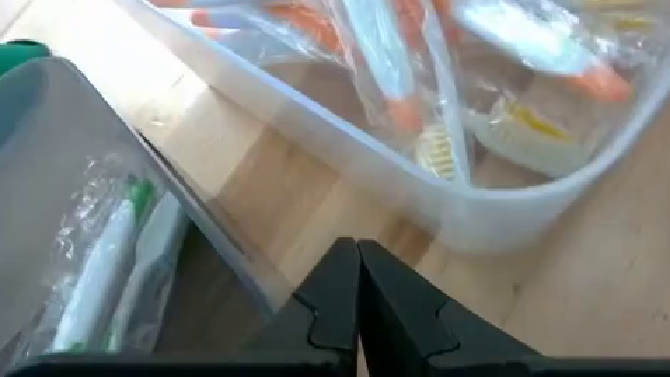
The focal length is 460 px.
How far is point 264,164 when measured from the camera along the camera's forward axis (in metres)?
0.196

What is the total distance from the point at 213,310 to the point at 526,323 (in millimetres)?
112

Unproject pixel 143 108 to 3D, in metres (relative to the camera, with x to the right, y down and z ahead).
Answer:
(-0.099, -0.041, 0.229)

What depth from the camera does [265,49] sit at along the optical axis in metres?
0.168

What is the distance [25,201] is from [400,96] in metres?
0.196

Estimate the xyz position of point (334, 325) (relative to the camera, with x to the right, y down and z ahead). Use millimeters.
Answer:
(0, 19, 64)

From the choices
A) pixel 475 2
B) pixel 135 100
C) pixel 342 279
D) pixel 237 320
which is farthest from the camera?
pixel 135 100

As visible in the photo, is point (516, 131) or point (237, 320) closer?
point (516, 131)

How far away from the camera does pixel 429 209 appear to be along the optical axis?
0.149 metres

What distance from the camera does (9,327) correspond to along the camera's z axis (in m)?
0.197

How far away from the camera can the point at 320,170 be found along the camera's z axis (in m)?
0.188

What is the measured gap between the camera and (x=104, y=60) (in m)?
0.252

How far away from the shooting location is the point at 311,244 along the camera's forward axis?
0.579 ft

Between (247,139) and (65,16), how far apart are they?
0.583 ft

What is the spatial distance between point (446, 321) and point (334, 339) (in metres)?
0.017

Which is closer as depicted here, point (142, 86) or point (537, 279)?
point (537, 279)

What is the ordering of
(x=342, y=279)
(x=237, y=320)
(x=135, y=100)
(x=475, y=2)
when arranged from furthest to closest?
1. (x=135, y=100)
2. (x=237, y=320)
3. (x=475, y=2)
4. (x=342, y=279)

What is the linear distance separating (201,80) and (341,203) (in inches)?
4.05

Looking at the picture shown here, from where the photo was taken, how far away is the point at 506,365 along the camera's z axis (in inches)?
1.57

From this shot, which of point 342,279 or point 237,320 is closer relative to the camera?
point 342,279

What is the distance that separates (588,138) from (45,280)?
0.228m

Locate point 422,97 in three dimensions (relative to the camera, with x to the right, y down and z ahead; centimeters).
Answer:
(2.8, -2.9, 14.6)

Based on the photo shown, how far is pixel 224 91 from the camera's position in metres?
0.210
